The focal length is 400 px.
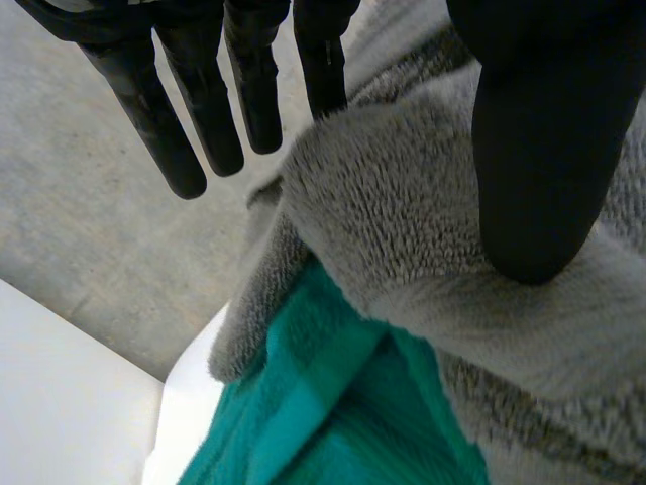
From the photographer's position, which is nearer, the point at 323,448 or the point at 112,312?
the point at 323,448

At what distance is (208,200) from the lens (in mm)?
508

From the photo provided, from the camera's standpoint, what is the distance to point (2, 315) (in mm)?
393

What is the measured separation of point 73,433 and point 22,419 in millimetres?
41

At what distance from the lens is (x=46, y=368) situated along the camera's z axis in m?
0.379

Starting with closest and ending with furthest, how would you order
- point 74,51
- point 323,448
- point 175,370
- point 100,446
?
point 323,448, point 100,446, point 74,51, point 175,370

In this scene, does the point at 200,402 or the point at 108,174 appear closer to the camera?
the point at 200,402

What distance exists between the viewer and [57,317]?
45.8cm

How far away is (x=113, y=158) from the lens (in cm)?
46.6

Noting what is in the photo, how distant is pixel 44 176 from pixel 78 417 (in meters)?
0.270

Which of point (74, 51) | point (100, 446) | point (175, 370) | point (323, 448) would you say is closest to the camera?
point (323, 448)

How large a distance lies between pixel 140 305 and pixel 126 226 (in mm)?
103

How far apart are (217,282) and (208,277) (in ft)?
0.045

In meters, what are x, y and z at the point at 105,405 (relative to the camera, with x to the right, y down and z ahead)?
(-0.218, 0.160, 0.392)

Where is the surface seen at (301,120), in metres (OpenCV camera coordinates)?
(-0.030, -0.166, 0.525)

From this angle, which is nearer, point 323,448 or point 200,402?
point 323,448

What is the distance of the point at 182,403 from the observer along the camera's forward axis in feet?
1.337

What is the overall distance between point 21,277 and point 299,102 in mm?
397

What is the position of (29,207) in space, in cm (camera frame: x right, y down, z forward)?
(-33.6, -4.4, 44.9)

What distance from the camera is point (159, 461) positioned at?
0.343 m

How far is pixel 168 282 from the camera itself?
0.510 metres

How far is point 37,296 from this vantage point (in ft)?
1.535

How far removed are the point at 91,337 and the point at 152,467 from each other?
0.204 m
